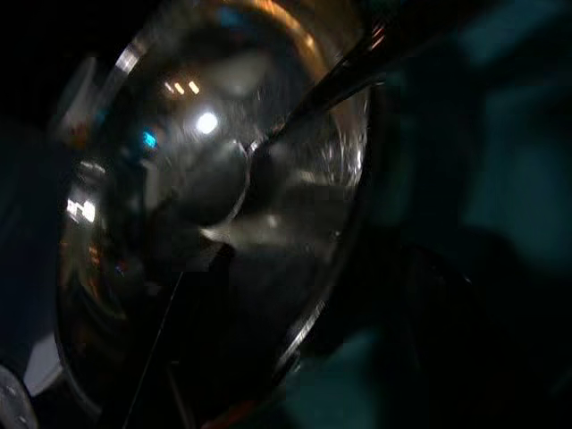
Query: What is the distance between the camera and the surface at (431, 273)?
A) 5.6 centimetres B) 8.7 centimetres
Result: B
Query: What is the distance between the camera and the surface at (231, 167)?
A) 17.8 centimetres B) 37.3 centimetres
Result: A
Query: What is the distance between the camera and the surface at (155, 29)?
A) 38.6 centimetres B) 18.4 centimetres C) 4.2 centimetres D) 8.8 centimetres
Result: B
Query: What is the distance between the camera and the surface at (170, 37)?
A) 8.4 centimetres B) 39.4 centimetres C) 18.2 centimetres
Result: C
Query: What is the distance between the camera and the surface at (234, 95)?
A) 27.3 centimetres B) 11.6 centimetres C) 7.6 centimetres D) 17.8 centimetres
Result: D
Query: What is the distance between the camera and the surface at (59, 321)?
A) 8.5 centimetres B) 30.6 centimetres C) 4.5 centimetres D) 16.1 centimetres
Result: D
